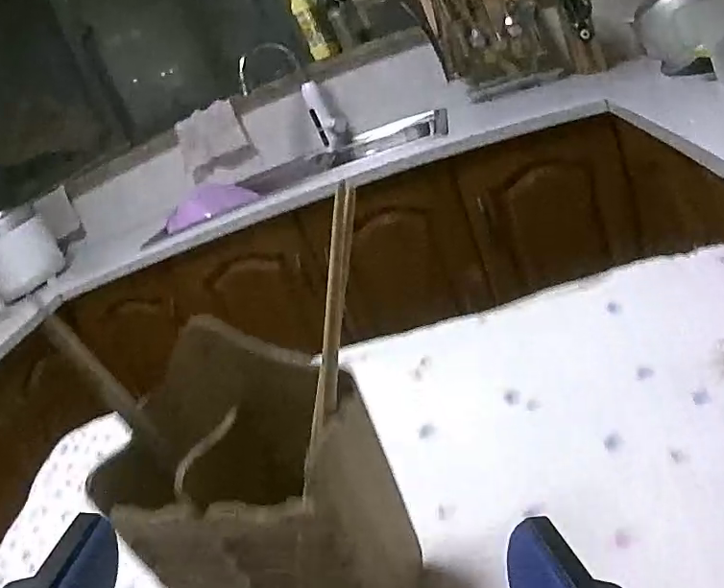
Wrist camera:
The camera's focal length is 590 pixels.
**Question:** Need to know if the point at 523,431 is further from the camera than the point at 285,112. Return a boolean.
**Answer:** false

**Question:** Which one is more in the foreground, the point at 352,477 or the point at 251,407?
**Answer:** the point at 352,477

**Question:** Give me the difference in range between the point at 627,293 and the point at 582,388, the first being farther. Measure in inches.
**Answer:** 2.7 inches

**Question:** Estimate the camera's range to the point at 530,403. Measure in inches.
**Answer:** 17.1 inches

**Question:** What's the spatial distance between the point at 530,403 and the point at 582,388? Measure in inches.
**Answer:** 1.7 inches

